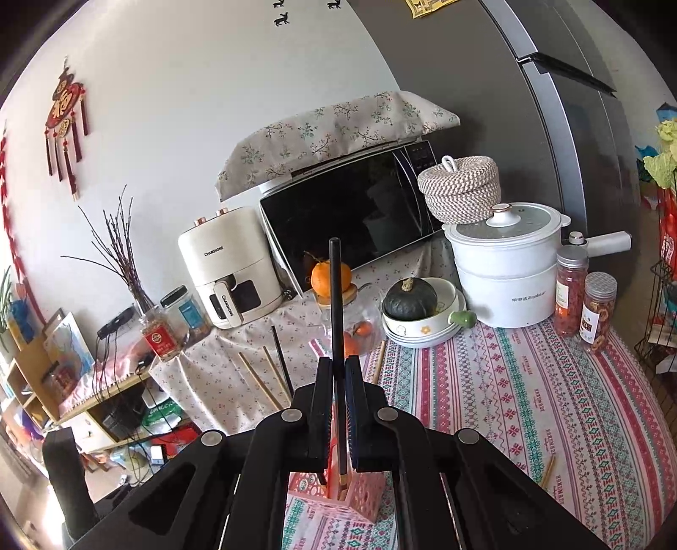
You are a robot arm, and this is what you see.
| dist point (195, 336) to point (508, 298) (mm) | 754 |
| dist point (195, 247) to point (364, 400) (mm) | 635 |
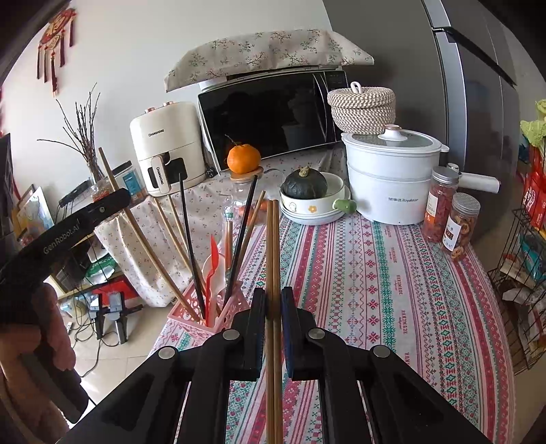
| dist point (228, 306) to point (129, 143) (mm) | 896 |
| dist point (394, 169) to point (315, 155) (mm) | 367 |
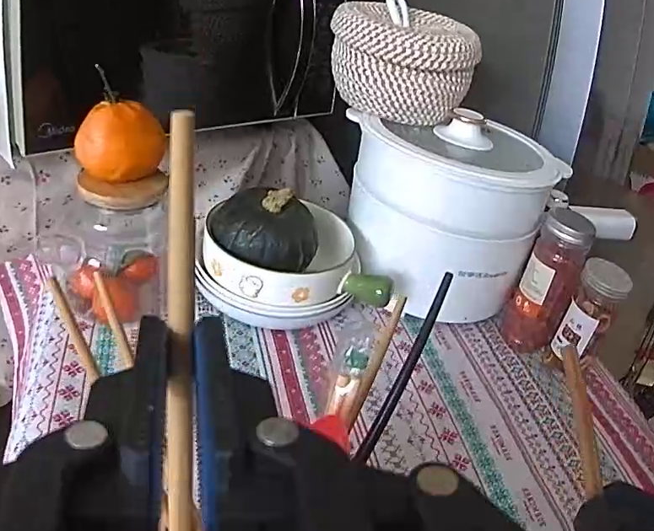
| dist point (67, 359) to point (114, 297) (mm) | 76 |
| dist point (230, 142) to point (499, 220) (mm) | 378 |
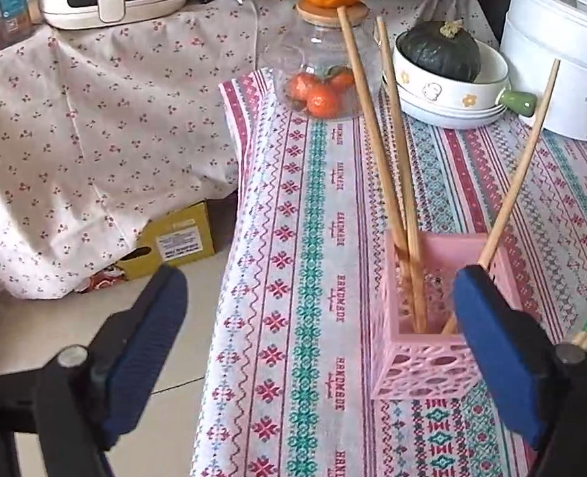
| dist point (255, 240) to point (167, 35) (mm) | 334 |
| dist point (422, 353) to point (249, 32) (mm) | 500 |
